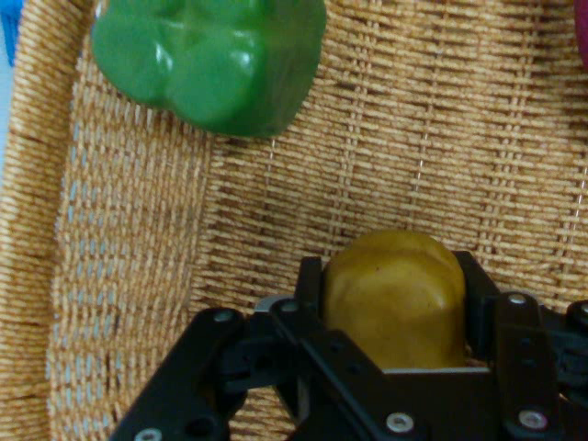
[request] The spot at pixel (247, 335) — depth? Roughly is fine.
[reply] 144 mm.
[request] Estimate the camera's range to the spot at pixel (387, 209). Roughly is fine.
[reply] 210 mm.
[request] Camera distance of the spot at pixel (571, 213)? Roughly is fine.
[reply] 194 mm.
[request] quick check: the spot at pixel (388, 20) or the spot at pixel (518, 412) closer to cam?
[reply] The spot at pixel (518, 412).
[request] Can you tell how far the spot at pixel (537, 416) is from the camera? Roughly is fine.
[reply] 97 mm.
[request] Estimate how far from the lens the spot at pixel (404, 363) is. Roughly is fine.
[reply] 156 mm.
